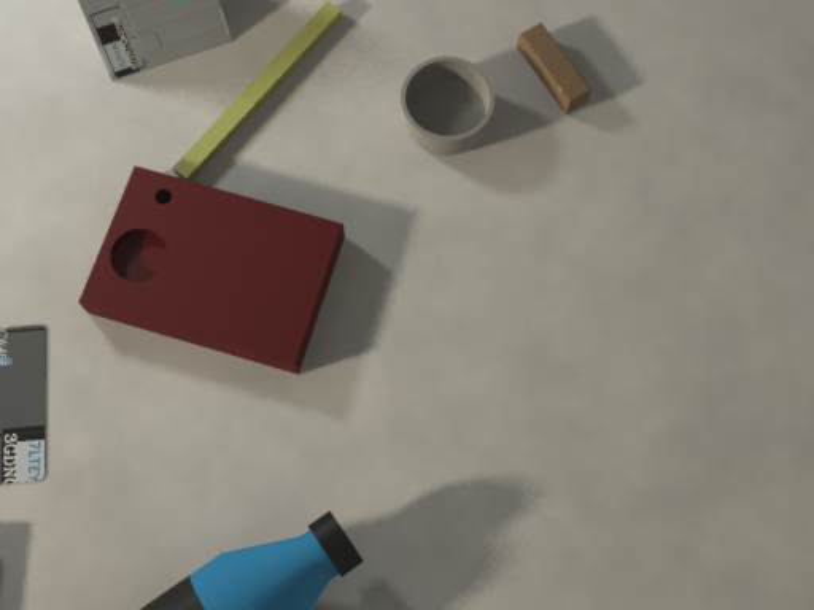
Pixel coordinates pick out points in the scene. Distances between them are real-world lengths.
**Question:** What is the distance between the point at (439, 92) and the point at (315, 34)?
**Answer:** 8.3 cm

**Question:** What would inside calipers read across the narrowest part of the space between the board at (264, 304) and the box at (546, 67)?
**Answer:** 15.0 cm

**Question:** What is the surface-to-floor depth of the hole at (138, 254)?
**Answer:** 0.7 cm

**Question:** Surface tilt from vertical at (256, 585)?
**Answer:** 66°

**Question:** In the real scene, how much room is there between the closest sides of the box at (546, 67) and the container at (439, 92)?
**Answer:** 3.5 cm

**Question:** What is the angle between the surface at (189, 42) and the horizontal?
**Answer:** 58°

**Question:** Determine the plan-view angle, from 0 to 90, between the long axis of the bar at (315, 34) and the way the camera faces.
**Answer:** 37°

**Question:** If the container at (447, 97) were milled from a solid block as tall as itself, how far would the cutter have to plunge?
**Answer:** 1.8 cm

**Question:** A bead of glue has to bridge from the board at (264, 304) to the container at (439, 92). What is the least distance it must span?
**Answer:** 6.8 cm

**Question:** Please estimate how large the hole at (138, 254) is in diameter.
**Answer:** 3.1 cm

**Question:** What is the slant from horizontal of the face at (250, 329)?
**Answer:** 0°

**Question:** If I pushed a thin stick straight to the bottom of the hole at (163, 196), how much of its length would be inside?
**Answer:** 1.7 cm

